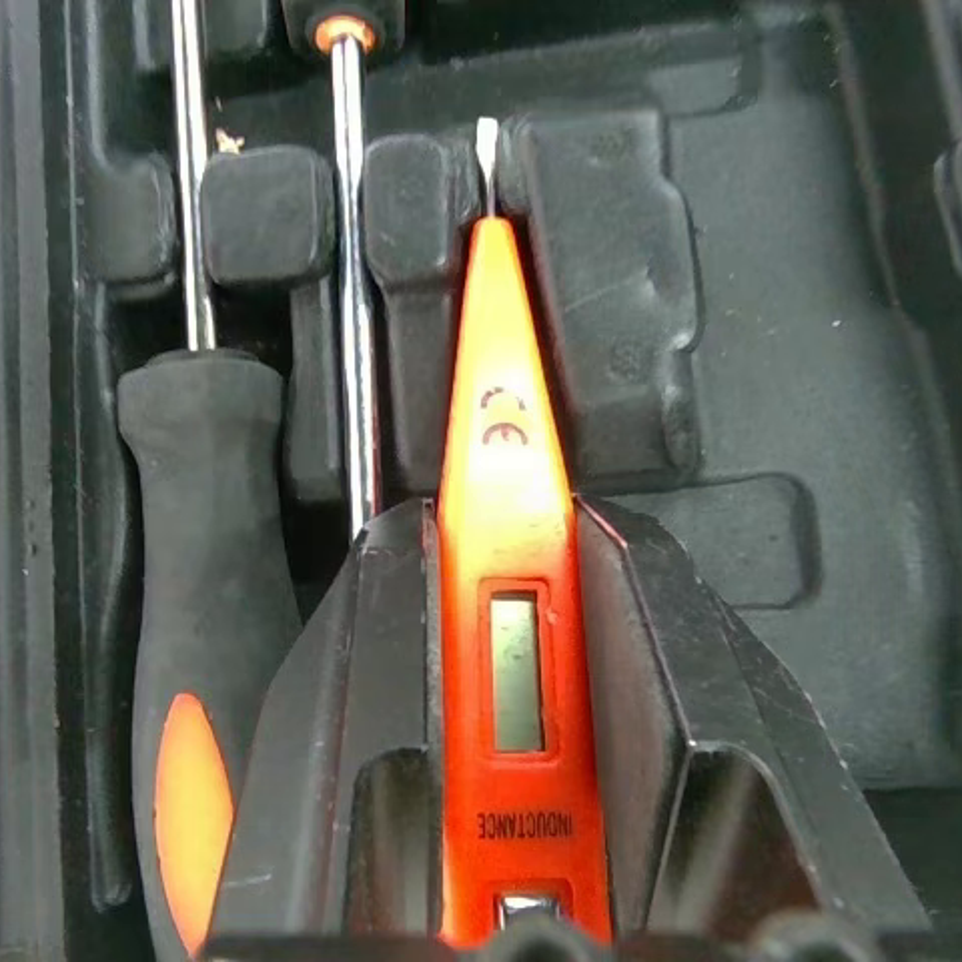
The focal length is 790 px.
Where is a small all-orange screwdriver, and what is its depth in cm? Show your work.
Pixel: (502, 604)
Endpoints: (441, 533), (574, 532)
Size in pixels = sqrt((574 - 441)^2 + (533 - 532)^2) = 133 px
Real size: about 1.5 cm
Depth = focal length * real size / size in pixels = 790 * 1.5 / 133 = 8.9 cm
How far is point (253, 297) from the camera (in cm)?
10.7
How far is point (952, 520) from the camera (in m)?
0.105
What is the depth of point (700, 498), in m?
0.109
